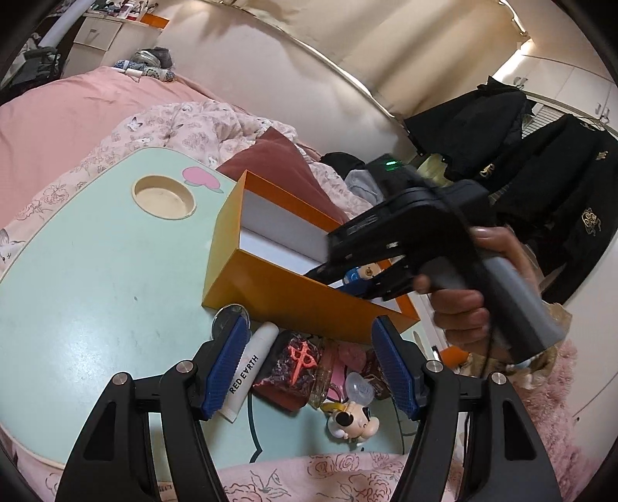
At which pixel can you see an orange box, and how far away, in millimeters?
[270,297], 177 millimeters

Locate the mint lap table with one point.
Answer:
(96, 270)

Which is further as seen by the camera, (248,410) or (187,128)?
(187,128)

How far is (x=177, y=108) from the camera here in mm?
637

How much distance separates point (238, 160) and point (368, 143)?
1181 millimetres

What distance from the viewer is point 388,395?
0.733ft

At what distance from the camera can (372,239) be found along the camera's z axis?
5.62 inches

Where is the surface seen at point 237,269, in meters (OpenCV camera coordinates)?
(-0.046, 0.007, 0.153)

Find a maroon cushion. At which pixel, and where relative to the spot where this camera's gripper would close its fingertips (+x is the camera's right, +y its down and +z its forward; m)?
[277, 161], offset (-0.055, -0.215, 0.282)

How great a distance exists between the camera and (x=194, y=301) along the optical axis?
0.172 m

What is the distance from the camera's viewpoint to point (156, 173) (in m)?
0.229

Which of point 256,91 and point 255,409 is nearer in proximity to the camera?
point 255,409

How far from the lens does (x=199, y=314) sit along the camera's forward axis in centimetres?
16.7

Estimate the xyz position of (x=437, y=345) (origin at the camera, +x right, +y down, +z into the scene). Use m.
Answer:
(0.491, 0.326, 0.762)

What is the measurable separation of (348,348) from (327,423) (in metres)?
0.090

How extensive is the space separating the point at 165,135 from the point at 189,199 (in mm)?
471

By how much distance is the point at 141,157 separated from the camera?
0.746 ft

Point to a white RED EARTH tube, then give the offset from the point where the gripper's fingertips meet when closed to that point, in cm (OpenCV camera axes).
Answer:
(251, 370), offset (-3.9, 4.3, 2.0)

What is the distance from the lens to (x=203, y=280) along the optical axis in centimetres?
19.2

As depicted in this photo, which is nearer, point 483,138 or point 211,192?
point 211,192

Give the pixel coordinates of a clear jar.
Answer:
[324, 382]

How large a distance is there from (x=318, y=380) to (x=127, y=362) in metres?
0.146

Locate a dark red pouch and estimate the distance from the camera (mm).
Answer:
(293, 363), 164 mm
